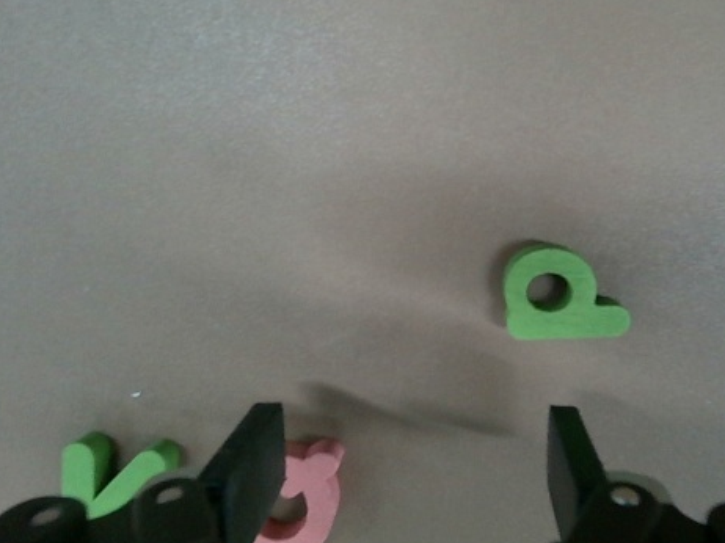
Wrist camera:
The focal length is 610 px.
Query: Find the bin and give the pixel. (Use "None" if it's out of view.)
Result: None
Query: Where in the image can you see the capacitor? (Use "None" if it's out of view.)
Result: None
